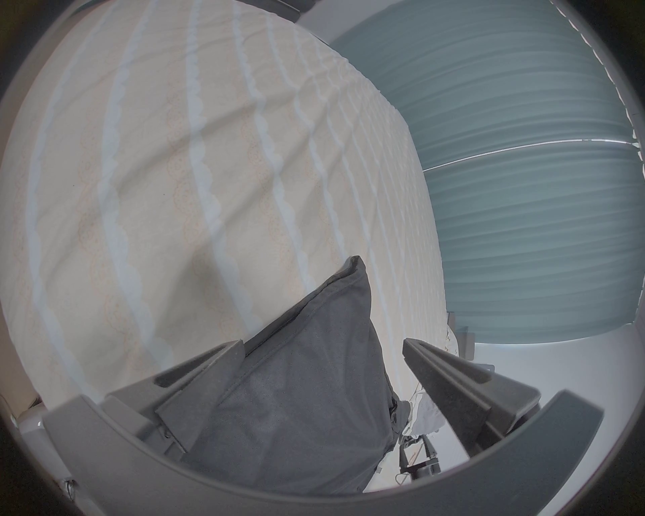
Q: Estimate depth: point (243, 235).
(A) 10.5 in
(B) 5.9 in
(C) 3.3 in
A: B
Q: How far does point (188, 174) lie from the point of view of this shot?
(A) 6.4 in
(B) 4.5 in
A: B
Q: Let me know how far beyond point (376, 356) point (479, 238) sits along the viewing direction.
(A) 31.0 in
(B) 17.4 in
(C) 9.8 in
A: A
